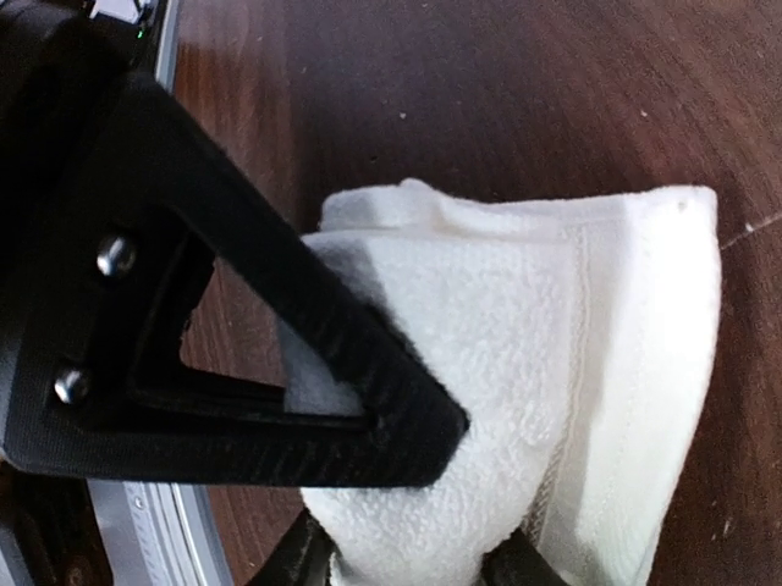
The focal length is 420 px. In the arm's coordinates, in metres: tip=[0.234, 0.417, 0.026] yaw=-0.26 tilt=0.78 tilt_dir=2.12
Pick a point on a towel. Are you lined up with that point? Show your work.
Towel: at (560, 316)
Going straight down, the gripper lands at: (403, 512)
Gap right in the picture ~ 0.038 m
Gap up in the picture ~ 0.047 m
Picture right, in the arm's axes = (cos(yaw), sin(yaw)) = (cos(-0.26), sin(-0.26)) = (0.966, -0.257)
Picture up, in the arm's axes = (-sin(yaw), cos(yaw)) = (0.257, 0.966)
Move = gap right * picture right + gap up * picture up = 0.038 * (0.966, -0.257) + 0.047 * (0.257, 0.966) = (0.049, 0.036) m
New position = tip + move = (0.234, 0.417) + (0.049, 0.036) = (0.283, 0.453) m
Distance to move = sqrt(0.049**2 + 0.036**2) = 0.061 m
Lined up (within 0.02 m)? 0.061 >= 0.02, so no
